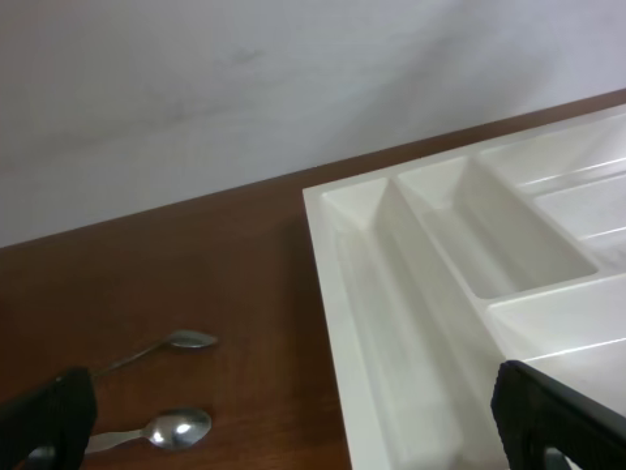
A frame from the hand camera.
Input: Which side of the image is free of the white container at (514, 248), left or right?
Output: Left.
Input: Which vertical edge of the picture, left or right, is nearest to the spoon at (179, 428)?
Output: Left.
